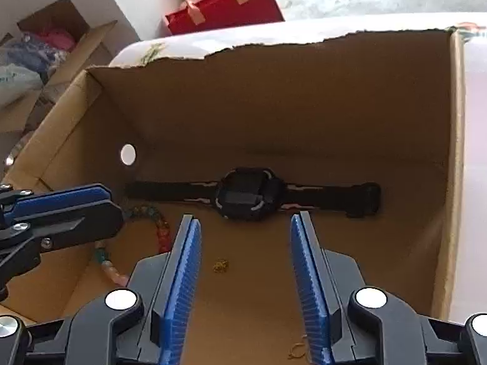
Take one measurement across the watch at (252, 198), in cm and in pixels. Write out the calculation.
True span ≈ 3.7 cm
Edges: (252, 167), (252, 220)
Apparent span = 220 - 167 = 53 px
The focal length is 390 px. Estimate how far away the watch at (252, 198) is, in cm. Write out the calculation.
Distance from the camera = focal length * true span / apparent span = 390 * 3.7 / 53 = 27.2 cm
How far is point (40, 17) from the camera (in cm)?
112.4
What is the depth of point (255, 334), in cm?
21.6
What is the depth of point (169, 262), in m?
0.096
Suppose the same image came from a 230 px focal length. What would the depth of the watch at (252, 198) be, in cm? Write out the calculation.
Distance from the camera = focal length * true span / apparent span = 230 * 3.7 / 53 = 16.1 cm
